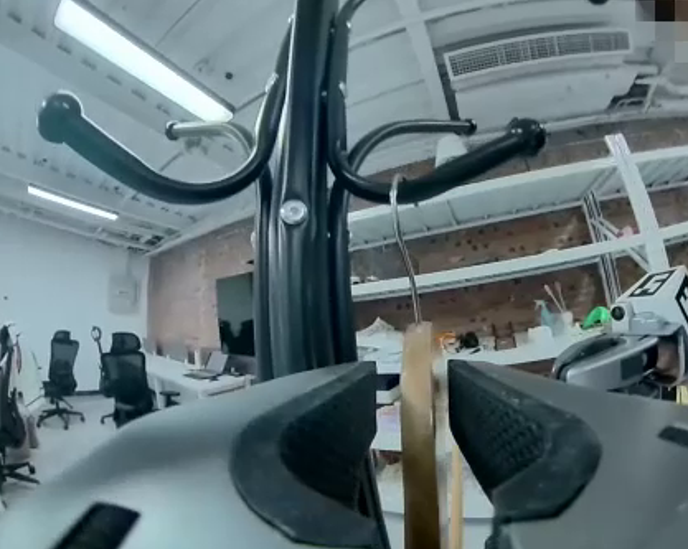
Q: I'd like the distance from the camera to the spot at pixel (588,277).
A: It's roughly 113.9 cm from the lens.
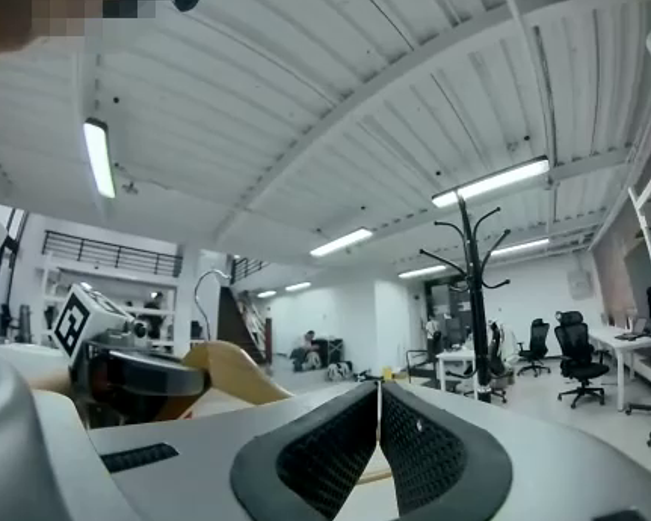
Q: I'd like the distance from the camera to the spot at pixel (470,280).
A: It's roughly 69.4 cm from the lens.
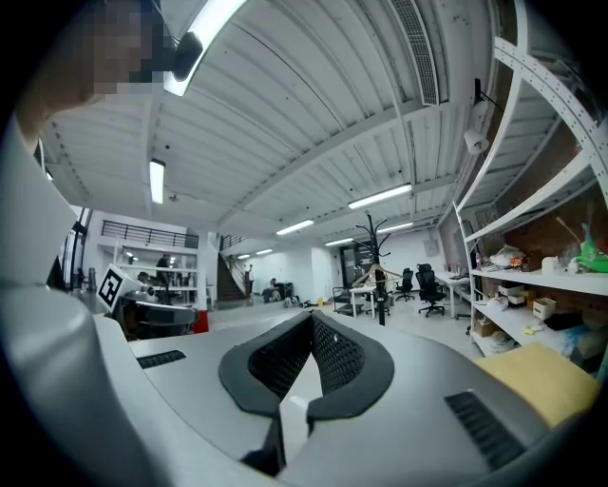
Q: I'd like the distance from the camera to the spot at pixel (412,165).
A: It's roughly 192.8 cm from the lens.
